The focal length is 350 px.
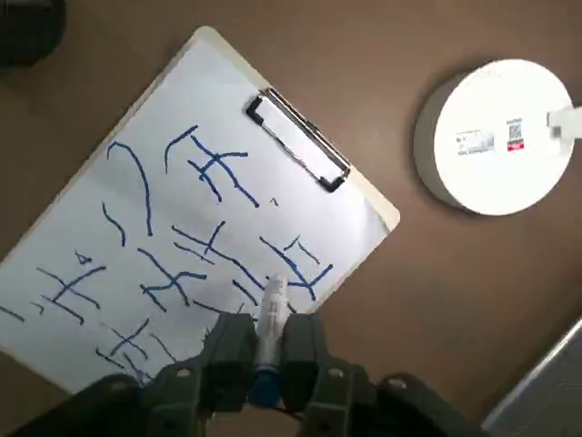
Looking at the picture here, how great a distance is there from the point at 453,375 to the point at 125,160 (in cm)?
35.8

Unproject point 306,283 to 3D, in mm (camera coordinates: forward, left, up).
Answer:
(307, -12, -53)

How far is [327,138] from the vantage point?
0.940ft

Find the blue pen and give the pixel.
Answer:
[269,319]

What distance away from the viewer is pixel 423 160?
0.931 feet

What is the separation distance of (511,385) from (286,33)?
39.5cm

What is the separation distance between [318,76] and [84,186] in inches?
7.95

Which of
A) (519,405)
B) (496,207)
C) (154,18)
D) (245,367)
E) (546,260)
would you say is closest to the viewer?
(245,367)

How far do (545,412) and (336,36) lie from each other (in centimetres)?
35.0

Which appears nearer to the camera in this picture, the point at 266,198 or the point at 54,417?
the point at 54,417

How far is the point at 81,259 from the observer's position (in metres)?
0.282

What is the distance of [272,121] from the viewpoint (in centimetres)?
27.4

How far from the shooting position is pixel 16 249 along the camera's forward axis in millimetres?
276

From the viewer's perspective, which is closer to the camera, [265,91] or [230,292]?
[265,91]

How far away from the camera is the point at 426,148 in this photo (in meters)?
0.275

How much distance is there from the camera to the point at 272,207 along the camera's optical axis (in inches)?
11.41

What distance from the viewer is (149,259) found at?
0.945 feet

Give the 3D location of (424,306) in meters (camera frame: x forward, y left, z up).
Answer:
(0.326, -0.121, -0.078)
